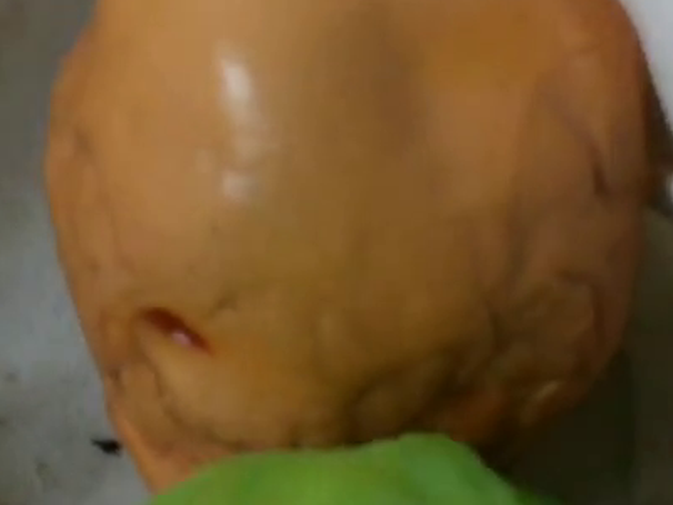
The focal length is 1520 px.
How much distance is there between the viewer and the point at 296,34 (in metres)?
0.126

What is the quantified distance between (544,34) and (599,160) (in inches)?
0.46

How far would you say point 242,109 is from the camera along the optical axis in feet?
0.413

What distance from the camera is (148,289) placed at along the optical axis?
136 mm

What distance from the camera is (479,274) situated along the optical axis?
12.8cm

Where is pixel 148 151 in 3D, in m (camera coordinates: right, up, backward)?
(-0.016, 0.009, -0.132)

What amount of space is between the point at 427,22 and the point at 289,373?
3.2 cm

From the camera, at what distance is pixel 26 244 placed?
0.207m

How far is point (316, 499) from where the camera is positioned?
0.102 meters

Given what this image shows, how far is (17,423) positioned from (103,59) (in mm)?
79

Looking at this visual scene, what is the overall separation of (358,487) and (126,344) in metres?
0.045

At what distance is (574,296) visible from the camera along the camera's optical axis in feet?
0.440

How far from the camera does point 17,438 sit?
0.202m

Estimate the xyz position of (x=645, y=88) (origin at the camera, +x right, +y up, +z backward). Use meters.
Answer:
(0.027, 0.014, -0.134)

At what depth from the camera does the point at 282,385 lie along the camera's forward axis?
0.436 feet

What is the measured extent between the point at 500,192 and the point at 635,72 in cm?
1.7

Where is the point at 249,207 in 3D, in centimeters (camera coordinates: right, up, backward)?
(-0.7, 0.4, -12.6)
